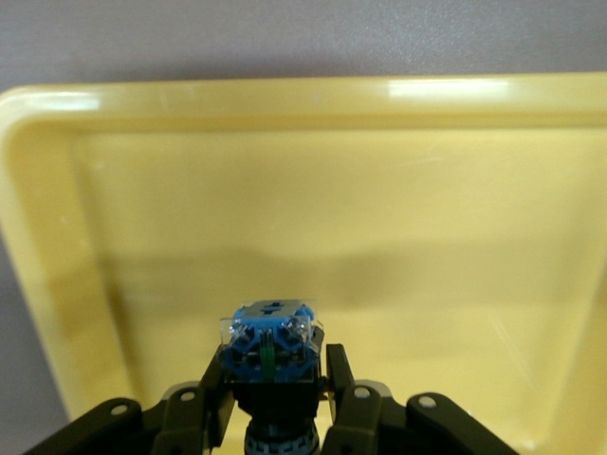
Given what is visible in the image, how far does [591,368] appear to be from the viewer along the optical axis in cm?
21.1

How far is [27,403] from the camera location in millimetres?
258

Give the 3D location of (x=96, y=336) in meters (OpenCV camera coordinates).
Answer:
(-0.128, 0.066, 0.222)

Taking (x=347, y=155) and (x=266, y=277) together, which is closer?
(x=347, y=155)

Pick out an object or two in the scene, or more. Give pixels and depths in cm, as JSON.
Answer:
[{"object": "yellow-capped button", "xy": [271, 346], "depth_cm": 12.9}]

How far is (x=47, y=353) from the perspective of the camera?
203 millimetres

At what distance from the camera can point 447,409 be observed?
4.12 inches

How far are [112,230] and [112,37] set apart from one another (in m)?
0.098

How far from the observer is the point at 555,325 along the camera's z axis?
20.9 centimetres

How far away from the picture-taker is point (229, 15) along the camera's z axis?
0.517 ft

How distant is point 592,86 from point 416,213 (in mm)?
87

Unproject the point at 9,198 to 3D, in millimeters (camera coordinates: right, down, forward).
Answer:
(-138, -14, 169)

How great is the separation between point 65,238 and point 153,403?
130 millimetres

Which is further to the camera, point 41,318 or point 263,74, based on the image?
point 41,318

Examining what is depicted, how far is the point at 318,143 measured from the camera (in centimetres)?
17.8

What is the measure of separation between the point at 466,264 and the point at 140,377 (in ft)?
0.713

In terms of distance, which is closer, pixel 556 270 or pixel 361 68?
pixel 361 68

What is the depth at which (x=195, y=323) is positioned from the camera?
224mm
